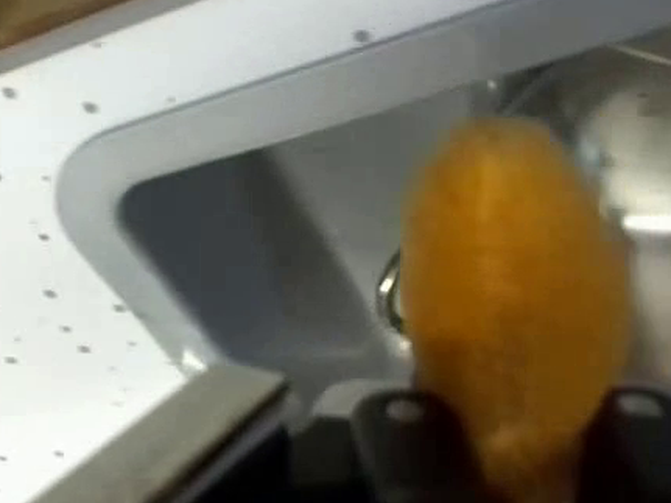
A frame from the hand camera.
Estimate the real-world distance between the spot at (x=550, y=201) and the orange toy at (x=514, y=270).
approximately 1 cm

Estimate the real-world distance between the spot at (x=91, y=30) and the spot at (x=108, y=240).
approximately 6 cm

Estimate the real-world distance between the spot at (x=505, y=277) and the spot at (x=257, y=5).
approximately 11 cm

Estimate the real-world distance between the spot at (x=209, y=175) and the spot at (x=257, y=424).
approximately 18 cm

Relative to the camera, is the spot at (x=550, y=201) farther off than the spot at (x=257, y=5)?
no

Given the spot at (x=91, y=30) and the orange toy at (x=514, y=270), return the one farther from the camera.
the spot at (x=91, y=30)

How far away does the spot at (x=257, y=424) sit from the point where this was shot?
approximately 13 cm

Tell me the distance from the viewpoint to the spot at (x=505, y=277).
approximately 13 cm

